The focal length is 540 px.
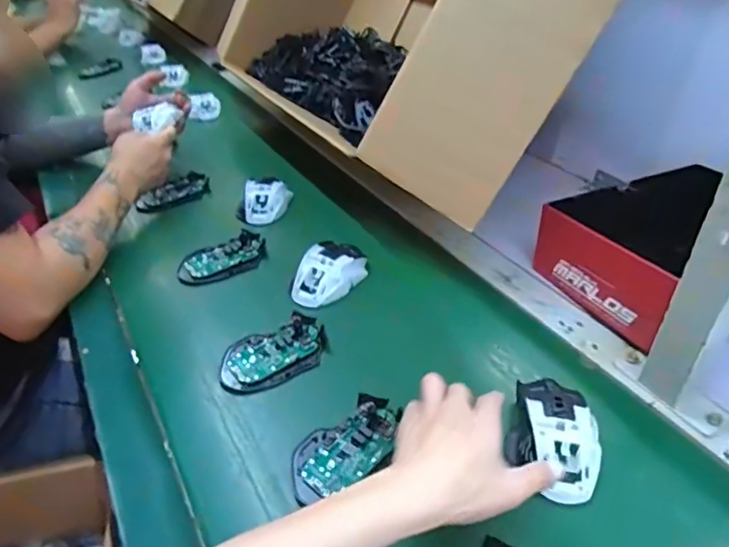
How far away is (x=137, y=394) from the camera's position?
523 millimetres

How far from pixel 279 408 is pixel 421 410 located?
0.16m

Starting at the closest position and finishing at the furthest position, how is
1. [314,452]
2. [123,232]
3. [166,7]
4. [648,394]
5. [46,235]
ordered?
[314,452] < [648,394] < [46,235] < [123,232] < [166,7]

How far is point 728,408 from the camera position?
509 mm

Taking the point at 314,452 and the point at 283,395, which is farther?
the point at 283,395

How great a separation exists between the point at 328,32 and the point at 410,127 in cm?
47.2

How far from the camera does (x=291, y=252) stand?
28.41 inches

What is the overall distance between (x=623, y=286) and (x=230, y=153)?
0.82m

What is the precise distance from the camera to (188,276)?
0.67 meters

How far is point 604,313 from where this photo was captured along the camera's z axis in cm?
60.5

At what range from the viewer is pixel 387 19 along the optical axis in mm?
988

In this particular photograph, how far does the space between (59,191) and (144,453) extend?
542 mm

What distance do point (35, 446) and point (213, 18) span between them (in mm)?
1159

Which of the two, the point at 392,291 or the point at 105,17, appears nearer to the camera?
the point at 392,291

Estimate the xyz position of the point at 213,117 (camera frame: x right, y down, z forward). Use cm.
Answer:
(-30.8, -31.7, 109.1)

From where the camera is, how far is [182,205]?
81.9cm

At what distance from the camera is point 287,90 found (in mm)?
948

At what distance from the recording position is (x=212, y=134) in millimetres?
1146

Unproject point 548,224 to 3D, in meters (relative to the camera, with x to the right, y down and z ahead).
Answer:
(0.210, -0.056, 0.640)

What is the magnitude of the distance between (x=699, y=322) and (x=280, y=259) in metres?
0.46

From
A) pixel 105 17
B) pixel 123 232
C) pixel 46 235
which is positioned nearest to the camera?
pixel 46 235

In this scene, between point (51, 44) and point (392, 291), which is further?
point (51, 44)

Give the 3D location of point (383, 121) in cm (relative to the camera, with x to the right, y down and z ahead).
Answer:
(2.2, -18.0, 65.1)
